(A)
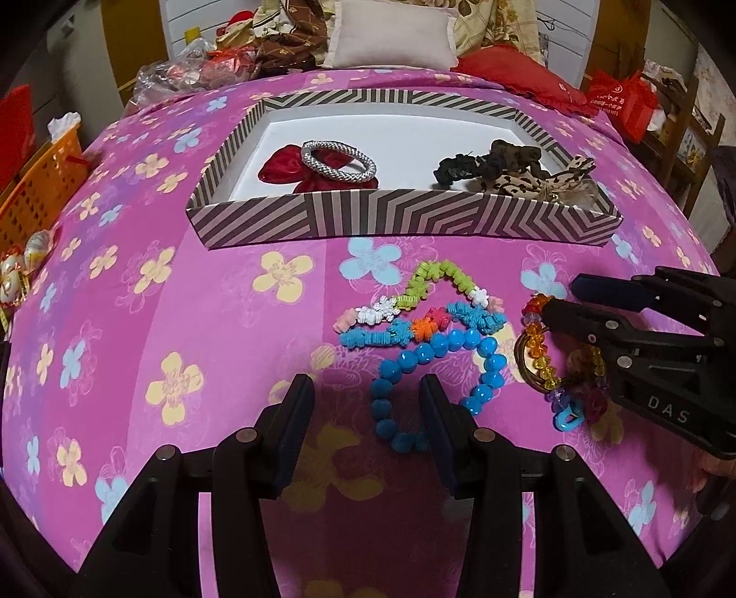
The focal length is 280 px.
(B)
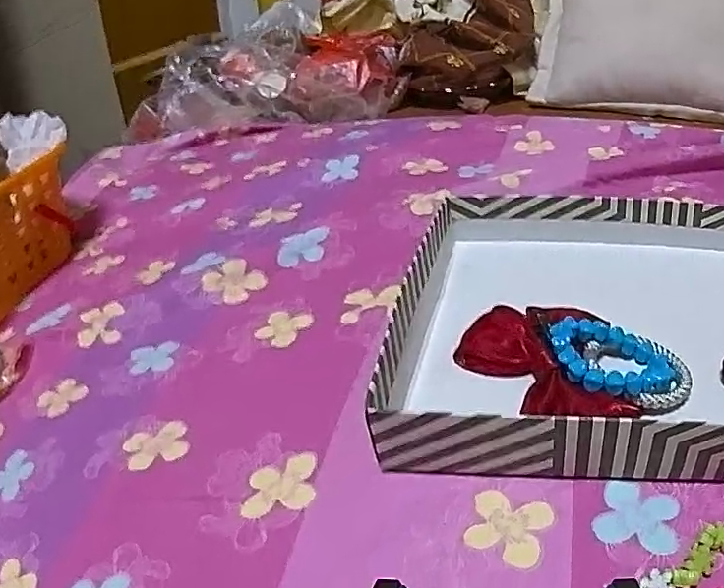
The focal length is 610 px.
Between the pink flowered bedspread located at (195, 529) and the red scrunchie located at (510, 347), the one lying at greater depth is the red scrunchie.
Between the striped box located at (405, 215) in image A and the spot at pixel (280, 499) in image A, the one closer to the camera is the spot at pixel (280, 499) in image A.
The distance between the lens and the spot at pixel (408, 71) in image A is 42.0 centimeters.
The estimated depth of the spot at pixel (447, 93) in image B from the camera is 91.6 centimeters.
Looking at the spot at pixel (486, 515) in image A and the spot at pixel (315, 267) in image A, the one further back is the spot at pixel (315, 267) in image A.
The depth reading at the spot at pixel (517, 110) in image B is 88.4 centimeters.
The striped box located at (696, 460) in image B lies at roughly 20.5 centimeters from the camera.
